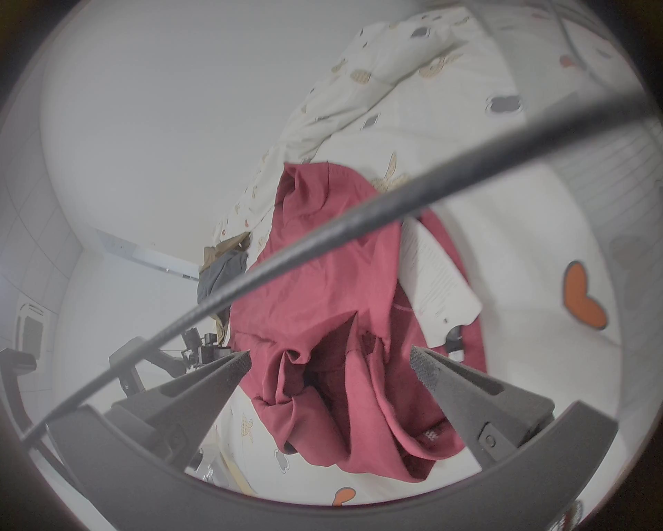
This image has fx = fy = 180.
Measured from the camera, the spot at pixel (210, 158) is 883 millimetres away.
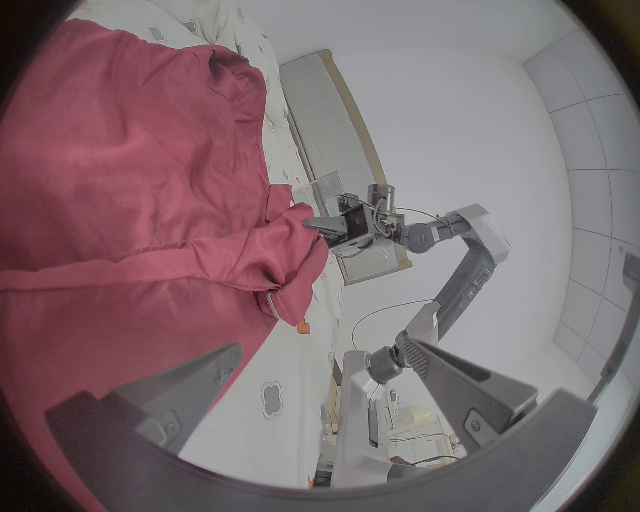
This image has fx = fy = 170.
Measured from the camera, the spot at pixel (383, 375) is 345 millimetres away.
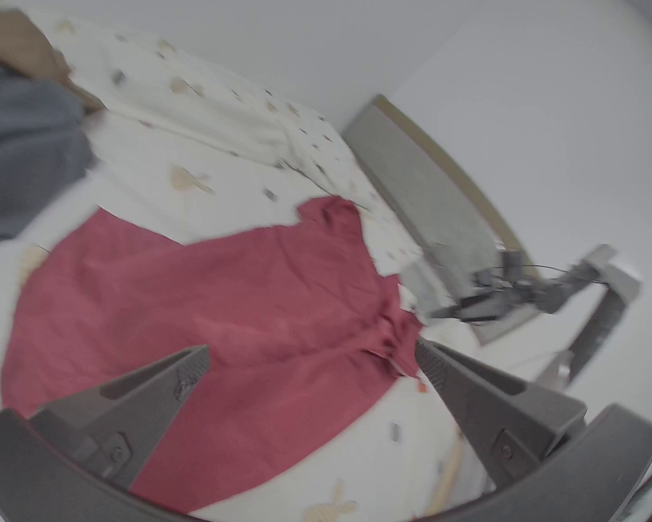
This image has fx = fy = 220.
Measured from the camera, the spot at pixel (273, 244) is 327 millimetres away.
